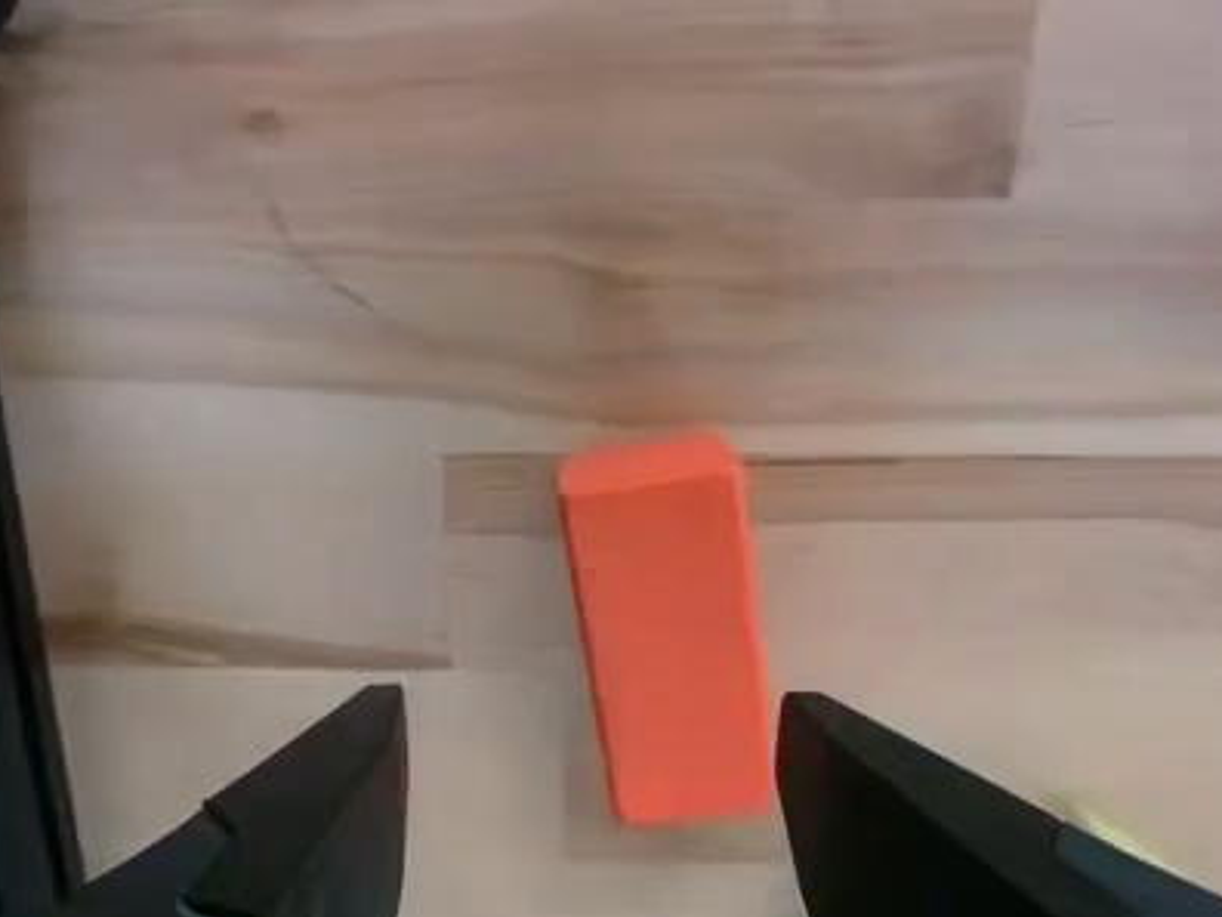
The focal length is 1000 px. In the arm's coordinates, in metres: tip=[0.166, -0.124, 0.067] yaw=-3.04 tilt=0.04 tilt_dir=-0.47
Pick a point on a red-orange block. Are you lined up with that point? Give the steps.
Red-orange block: pixel (665, 628)
Spot straight below the gripper: (603, 564)
Error right in the picture: about 0.011 m
Error up in the picture: about -0.011 m
Picture right, in the arm's axes = (cos(yaw), sin(yaw)) = (cos(-3.04), sin(-3.04)) = (-0.995, -0.101)
Picture up, in the arm's axes = (-sin(yaw), cos(yaw)) = (0.101, -0.995)
Move = error right * picture right + error up * picture up = 0.011 * (-0.995, -0.101) + (-0.011) * (0.101, -0.995) = (-0.012, 0.010) m
Target = tip + move = (0.166, -0.124) + (-0.012, 0.010) = (0.154, -0.114) m
Length of the move = sqrt((-0.012)^2 + 0.010^2) = 0.016 m
Lined up (within 0.02 m)? 0.016 < 0.02, so yes
